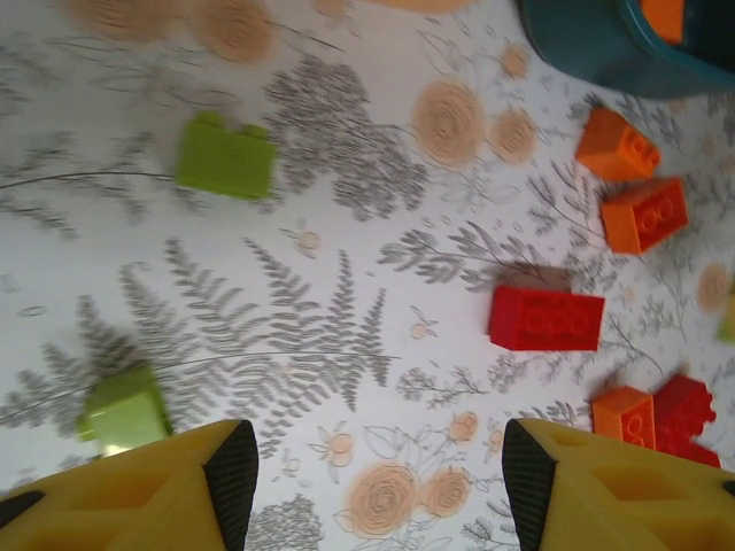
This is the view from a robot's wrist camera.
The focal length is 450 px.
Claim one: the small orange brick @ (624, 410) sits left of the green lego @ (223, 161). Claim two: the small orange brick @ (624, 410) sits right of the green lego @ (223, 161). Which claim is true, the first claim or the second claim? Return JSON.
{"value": "the second claim"}
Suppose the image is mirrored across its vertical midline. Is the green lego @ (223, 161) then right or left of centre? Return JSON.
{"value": "right"}
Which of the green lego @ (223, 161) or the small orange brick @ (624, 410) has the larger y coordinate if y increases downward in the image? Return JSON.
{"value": "the small orange brick"}
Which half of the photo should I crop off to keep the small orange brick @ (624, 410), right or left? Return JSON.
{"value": "left"}
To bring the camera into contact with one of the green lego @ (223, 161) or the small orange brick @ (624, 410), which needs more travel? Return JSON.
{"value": "the small orange brick"}
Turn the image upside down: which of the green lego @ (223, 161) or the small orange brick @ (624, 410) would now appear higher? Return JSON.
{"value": "the small orange brick"}
